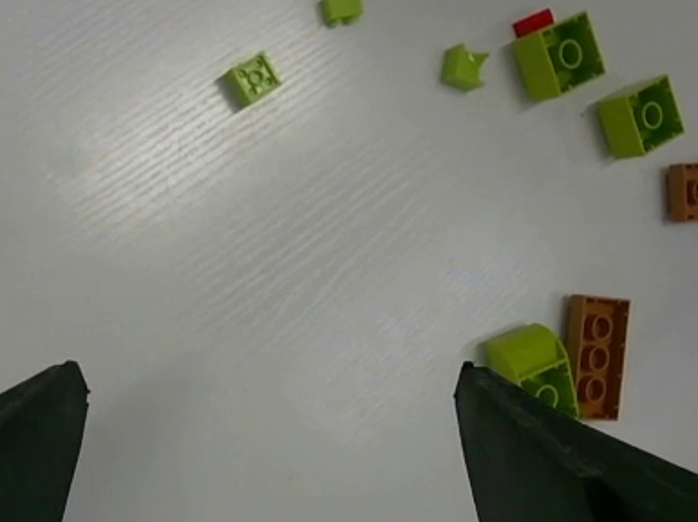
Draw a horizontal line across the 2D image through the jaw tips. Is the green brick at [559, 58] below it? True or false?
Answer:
False.
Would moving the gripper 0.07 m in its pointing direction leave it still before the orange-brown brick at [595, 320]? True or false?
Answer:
True
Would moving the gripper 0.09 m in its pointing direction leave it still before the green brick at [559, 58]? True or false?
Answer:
True
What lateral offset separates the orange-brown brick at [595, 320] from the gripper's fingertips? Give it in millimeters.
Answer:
158 mm right to line up with the orange-brown brick at [595, 320].
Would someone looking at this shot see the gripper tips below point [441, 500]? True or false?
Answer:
False.
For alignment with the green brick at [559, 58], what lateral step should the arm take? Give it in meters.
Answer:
0.130 m right.
